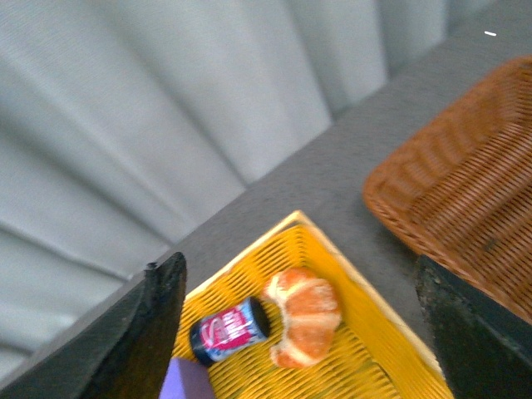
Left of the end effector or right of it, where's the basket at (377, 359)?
right
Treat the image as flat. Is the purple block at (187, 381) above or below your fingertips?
Below
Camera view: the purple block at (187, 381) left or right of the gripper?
left
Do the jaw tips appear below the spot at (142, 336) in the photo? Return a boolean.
False
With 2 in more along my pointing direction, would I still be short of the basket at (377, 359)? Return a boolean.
True
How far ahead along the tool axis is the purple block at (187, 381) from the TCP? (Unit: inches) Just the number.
4.4
